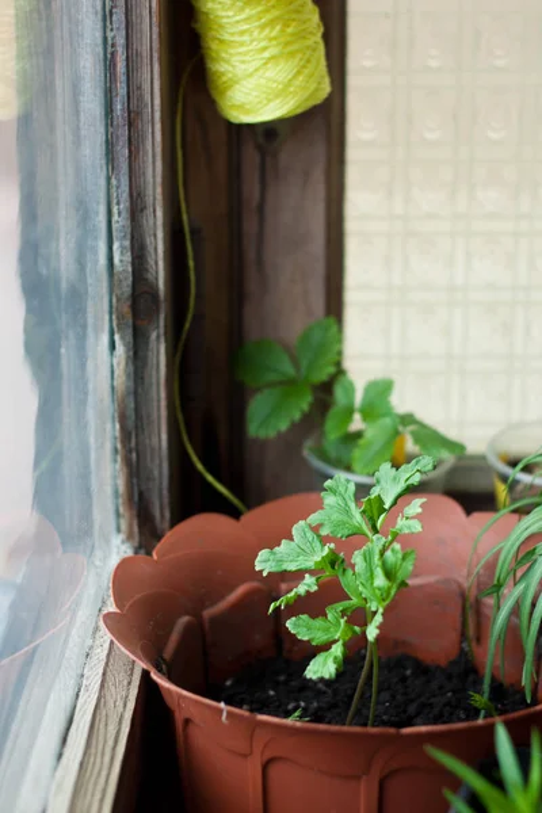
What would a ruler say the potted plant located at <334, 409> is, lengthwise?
156 millimetres
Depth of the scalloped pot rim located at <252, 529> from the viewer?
910 millimetres
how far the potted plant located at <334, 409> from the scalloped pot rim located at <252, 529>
146 millimetres
